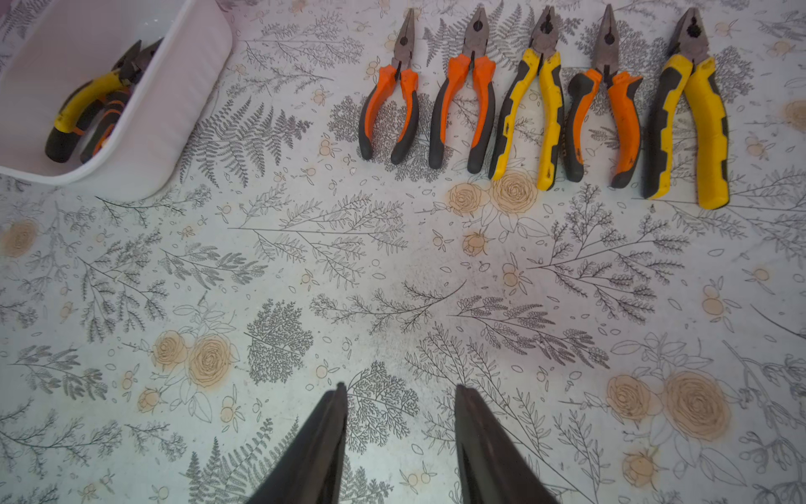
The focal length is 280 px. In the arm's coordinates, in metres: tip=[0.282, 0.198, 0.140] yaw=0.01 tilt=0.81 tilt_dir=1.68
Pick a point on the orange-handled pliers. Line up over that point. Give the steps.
Orange-handled pliers: at (399, 70)
Going straight down, the gripper lands at: (415, 379)
Gap right in the image ~ -0.010 m
Gap up in the image ~ 0.262 m
Image right, in the arm's axes = (cos(yaw), sin(yaw)) = (cos(0.01), sin(0.01)) = (1.000, 0.010)
Image up, in the arm's axes = (-sin(yaw), cos(yaw)) = (-0.010, 1.000)
Move = gap right * image right + gap up * image up = -0.010 * (1.000, 0.010) + 0.262 * (-0.010, 1.000) = (-0.013, 0.262) m
New position = tip + move = (0.282, 0.198) + (-0.013, 0.262) = (0.269, 0.460) m
Distance to move = sqrt((-0.013)**2 + 0.262**2) = 0.262 m
Already lined up (within 0.02 m)? 0.262 >= 0.02, so no
